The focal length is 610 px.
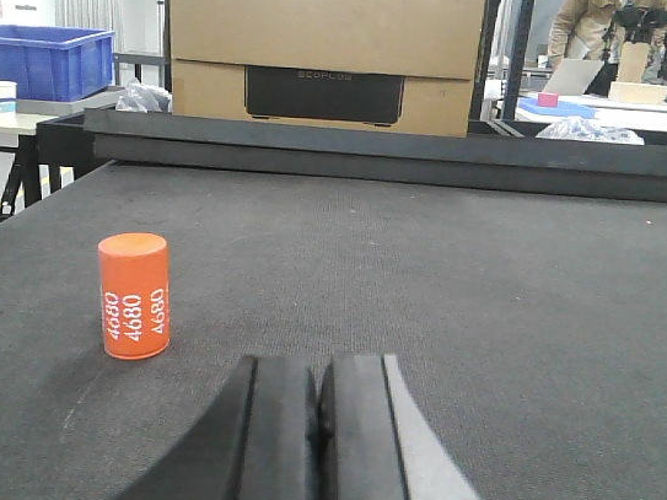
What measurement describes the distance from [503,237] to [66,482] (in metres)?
0.56

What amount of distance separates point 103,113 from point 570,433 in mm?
795

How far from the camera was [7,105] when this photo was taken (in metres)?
1.44

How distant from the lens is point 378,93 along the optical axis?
933 mm

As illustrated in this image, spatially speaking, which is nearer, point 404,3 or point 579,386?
point 579,386

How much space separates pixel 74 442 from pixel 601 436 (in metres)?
0.31

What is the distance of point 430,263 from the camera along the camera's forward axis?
64.0 centimetres

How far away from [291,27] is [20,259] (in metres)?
0.52

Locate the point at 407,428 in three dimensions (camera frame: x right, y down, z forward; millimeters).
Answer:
(11, 26, 93)

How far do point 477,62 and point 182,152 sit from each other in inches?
19.23

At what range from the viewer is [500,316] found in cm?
53.8

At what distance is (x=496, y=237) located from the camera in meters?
0.74

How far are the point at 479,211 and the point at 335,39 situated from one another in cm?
33.1

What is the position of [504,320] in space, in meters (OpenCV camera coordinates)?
(0.145, 0.059, 0.531)

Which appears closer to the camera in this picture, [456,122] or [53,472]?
[53,472]

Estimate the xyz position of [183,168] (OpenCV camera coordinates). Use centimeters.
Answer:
(-23.6, -12.8, 94.8)

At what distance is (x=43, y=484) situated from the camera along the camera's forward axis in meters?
0.31

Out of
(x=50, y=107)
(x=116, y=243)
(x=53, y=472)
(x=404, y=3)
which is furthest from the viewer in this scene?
(x=50, y=107)

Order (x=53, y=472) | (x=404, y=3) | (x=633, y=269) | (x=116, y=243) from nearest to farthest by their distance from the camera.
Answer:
(x=53, y=472) → (x=116, y=243) → (x=633, y=269) → (x=404, y=3)

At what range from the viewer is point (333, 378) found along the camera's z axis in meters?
0.11

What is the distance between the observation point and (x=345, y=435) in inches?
3.66

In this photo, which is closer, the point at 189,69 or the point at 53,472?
the point at 53,472

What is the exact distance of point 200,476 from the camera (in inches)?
3.29
